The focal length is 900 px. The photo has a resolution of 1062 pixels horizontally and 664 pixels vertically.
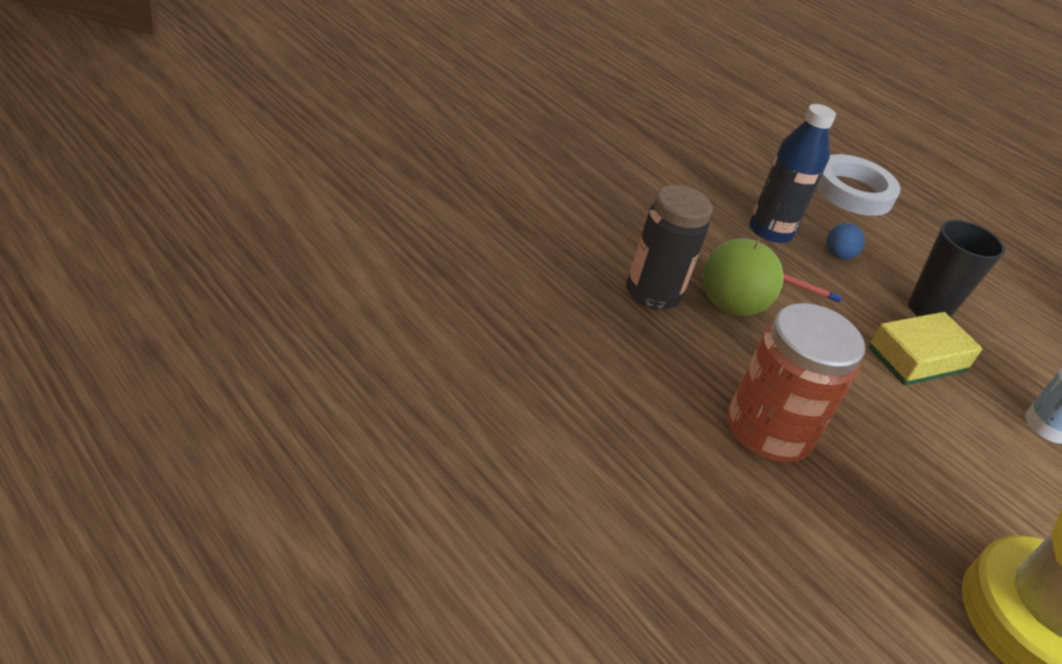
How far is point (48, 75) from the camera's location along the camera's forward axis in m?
1.062

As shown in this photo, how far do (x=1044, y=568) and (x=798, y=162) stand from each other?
500 mm

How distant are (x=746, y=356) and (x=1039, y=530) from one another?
0.979 feet

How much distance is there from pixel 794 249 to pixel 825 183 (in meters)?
0.152

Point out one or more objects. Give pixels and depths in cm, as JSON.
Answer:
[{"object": "jar", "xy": [796, 382], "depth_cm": 73.6}, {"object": "bottle", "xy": [793, 178], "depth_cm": 101.3}]

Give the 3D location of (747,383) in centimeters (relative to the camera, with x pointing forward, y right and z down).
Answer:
(78.6, 18.9, 4.5)

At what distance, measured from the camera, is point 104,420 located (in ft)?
2.318

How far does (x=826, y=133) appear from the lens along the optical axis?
3.257ft

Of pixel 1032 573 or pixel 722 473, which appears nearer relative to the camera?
pixel 1032 573

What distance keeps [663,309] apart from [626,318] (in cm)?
4.5

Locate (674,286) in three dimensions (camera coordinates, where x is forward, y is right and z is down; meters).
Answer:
(0.908, 0.145, -0.046)

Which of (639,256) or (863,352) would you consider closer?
(863,352)

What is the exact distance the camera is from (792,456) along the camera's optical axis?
792mm

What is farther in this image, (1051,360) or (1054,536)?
(1051,360)

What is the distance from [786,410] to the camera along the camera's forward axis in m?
0.756

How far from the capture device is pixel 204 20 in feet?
4.046

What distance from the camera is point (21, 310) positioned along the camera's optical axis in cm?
77.7

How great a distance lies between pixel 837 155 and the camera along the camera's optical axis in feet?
3.980
